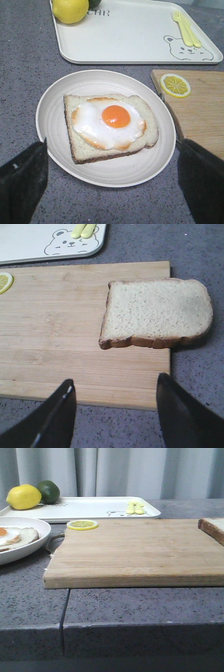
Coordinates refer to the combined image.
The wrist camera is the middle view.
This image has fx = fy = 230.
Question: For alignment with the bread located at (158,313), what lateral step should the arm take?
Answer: Just about 5.2 cm right.

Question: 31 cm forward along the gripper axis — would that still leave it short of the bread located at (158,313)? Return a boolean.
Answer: false

